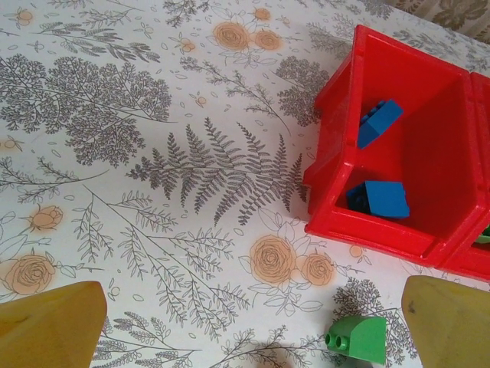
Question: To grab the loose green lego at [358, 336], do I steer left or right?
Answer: right

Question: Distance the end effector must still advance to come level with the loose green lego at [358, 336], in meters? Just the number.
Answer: 0.074

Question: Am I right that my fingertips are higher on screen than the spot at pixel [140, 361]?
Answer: yes

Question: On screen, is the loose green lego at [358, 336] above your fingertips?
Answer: no

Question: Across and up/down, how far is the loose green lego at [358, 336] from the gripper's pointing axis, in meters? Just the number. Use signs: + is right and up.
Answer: [0.078, -0.119]

